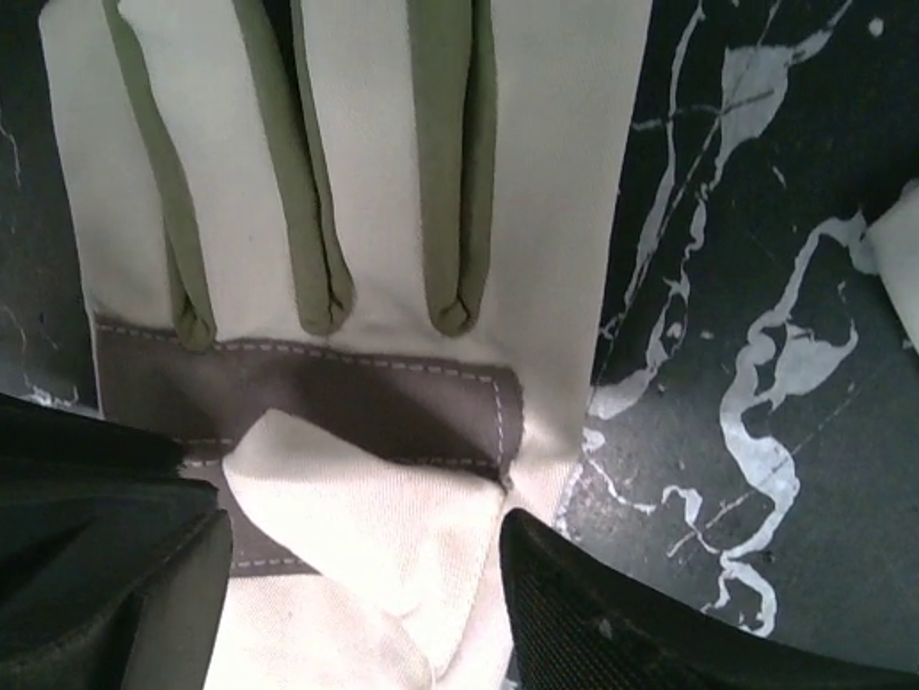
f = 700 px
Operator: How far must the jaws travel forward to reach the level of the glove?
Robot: 4.3 cm
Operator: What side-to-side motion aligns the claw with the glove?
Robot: 0.2 cm left
